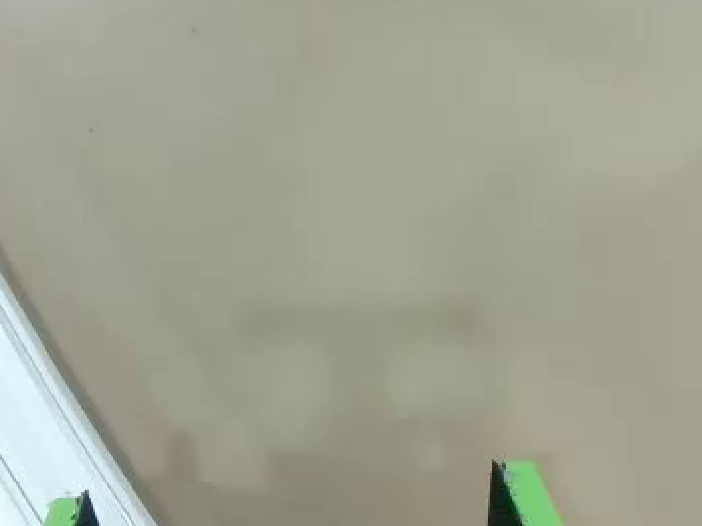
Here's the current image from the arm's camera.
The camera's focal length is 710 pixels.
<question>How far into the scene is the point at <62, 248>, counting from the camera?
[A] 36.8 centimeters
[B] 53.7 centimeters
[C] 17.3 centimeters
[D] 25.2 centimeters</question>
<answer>D</answer>
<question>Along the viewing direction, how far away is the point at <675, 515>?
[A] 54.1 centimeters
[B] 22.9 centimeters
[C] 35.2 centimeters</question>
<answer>B</answer>
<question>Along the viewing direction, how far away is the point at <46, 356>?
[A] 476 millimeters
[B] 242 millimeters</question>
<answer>B</answer>
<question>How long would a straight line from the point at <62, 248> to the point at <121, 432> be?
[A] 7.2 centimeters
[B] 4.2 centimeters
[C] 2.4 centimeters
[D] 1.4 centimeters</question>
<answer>A</answer>
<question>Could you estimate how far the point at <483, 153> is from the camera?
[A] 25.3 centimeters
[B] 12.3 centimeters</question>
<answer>A</answer>
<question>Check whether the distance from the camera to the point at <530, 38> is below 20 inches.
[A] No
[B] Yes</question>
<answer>B</answer>
